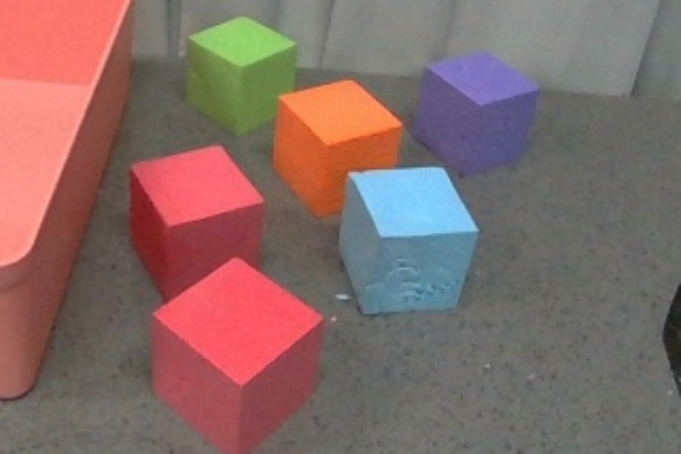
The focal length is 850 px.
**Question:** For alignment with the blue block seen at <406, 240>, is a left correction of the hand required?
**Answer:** no

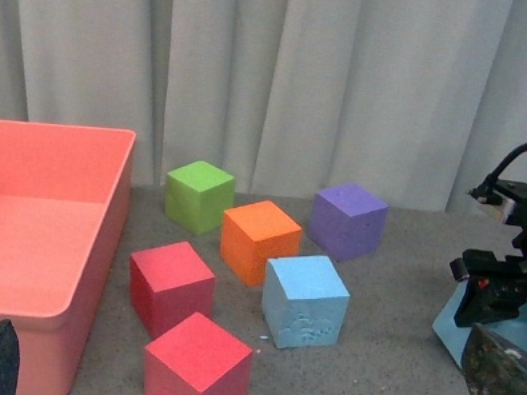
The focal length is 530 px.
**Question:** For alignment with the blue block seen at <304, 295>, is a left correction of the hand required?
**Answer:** no

